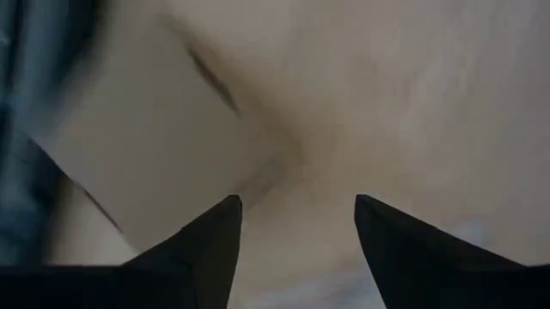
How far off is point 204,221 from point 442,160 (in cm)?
15.2

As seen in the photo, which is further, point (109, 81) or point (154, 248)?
point (109, 81)

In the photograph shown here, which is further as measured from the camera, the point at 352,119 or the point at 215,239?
the point at 352,119

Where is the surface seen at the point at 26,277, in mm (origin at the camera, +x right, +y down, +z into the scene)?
(-32, 15, 35)

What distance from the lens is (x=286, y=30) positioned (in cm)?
17.4

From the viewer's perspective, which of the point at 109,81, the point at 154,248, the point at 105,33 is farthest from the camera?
the point at 105,33

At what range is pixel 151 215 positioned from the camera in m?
0.14

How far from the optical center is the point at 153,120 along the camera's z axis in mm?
138

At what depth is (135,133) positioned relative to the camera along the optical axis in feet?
0.46

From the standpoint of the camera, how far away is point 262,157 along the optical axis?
5.23 inches

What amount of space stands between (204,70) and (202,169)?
0.05 m

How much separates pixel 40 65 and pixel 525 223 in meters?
0.33

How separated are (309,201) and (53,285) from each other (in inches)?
6.27

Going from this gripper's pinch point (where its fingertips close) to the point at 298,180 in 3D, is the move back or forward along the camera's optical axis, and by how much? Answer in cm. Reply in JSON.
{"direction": "forward", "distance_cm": 7.5}

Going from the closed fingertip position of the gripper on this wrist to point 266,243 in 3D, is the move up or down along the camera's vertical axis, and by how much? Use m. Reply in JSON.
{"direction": "down", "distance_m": 0.041}

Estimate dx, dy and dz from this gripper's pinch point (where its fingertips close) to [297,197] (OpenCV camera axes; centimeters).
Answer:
(0.4, 0.8, 7.7)

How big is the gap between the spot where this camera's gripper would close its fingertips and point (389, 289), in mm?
41

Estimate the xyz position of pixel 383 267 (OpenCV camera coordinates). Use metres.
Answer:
(0.033, 0.034, 0.085)

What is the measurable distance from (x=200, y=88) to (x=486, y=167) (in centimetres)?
17.0

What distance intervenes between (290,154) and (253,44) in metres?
0.07

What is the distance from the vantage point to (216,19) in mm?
180

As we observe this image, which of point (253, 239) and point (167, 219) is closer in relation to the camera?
point (167, 219)

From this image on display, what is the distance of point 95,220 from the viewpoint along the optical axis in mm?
214

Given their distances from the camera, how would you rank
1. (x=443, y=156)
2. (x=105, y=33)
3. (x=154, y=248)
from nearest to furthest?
1. (x=154, y=248)
2. (x=443, y=156)
3. (x=105, y=33)

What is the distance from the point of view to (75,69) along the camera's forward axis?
0.19 m

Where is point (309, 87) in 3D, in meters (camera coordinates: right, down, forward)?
(0.021, -0.044, 0.176)

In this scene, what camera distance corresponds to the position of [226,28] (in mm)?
180
